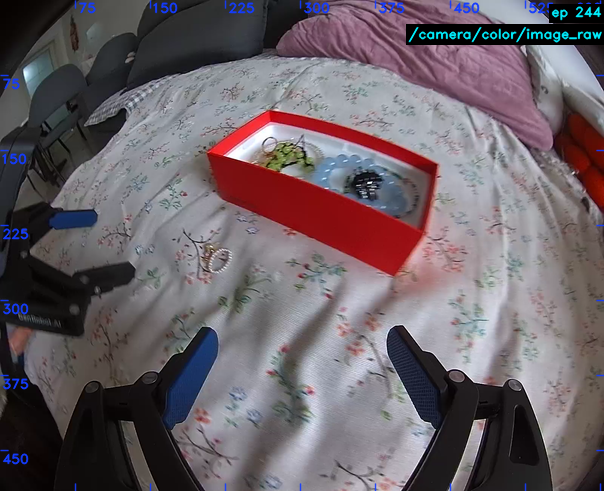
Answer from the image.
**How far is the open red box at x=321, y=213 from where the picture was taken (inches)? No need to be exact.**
6in

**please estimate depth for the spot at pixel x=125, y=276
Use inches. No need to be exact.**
5in

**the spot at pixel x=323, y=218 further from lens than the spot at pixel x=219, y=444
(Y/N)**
Y

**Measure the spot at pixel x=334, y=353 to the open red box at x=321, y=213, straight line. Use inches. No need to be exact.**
4in

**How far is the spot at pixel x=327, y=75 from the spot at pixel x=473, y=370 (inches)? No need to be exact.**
18in

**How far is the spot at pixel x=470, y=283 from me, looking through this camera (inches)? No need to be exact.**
6in

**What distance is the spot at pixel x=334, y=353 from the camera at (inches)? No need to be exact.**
6in

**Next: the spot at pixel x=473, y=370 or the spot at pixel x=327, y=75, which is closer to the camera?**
The spot at pixel x=473, y=370

